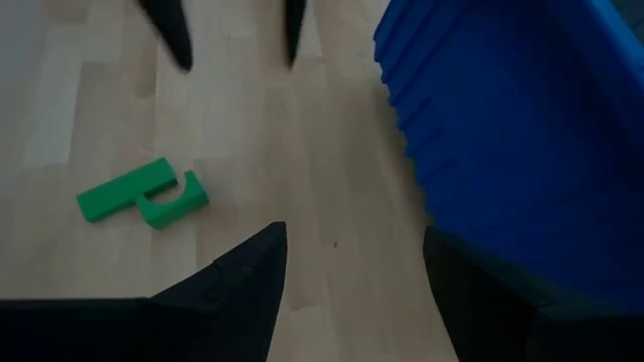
Need the camera-distance difference: point column 225, row 176 minus point column 469, row 67. Measure in centimetres.
About 11.3 cm further away.
Need the camera-distance difference: point column 198, row 25 minus point column 72, row 265. Measure in centimetres.
About 13.1 cm further away.
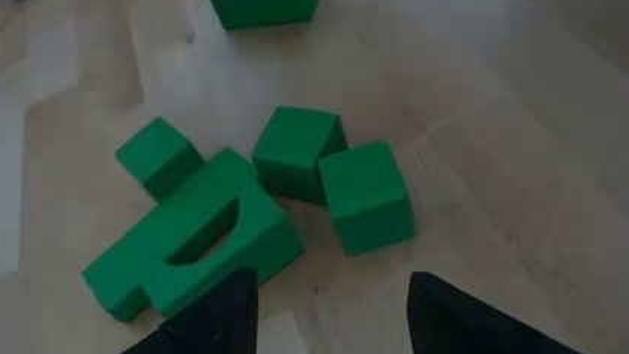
Need the camera-distance difference: point column 89, row 147 minus point column 521, row 164. Measure in centimetres.
About 7.5 cm further away.
Need the camera-distance difference: point column 368, row 35 minus point column 337, row 300. Measure in centimetres.
About 9.1 cm further away.
